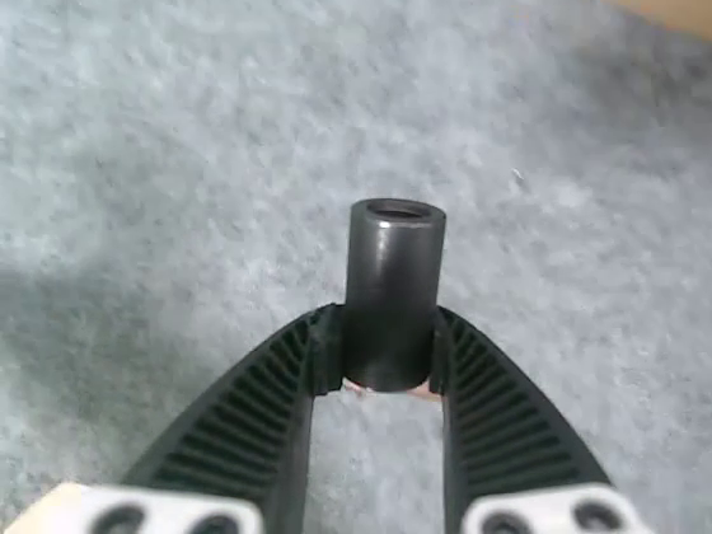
The real-world width of the black sleeve @ [396, 281] is close to 1.9 cm.
The maximum extent of the black sleeve @ [396, 281] is roughly 4.3 cm.
Relative to the camera, the black sleeve @ [396, 281] sits at a depth of 11.7 cm.
